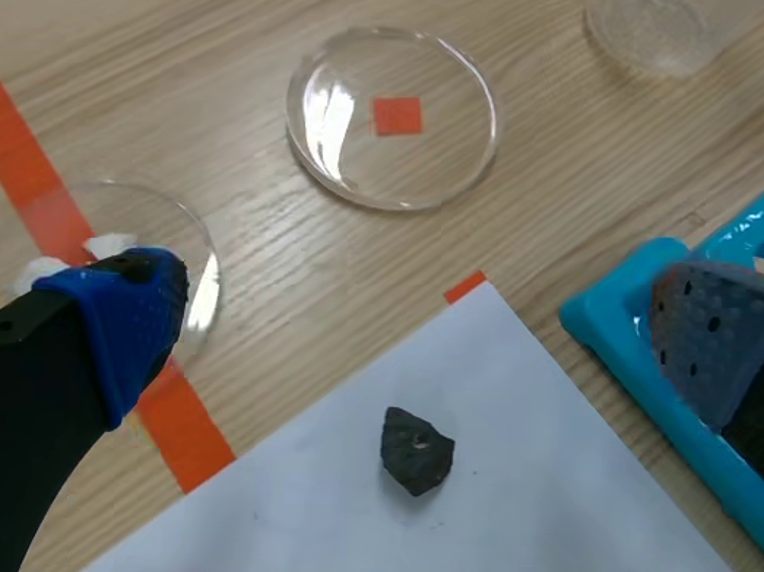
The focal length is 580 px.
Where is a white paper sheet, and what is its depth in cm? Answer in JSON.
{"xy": [465, 523], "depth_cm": 19.2}
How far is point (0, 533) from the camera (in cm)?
7.1
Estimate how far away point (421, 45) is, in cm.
26.6
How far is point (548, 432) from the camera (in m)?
0.206
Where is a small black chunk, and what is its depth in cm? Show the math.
Location: (415, 448)
Edges: (383, 429), (445, 478)
Size in the image = sqrt((445 - 383)^2 + (478 - 429)^2) = 79 px
True size ≈ 2.6 cm
Distance = focal length * true size / size in the image = 580 * 2.6 / 79 = 19.1 cm
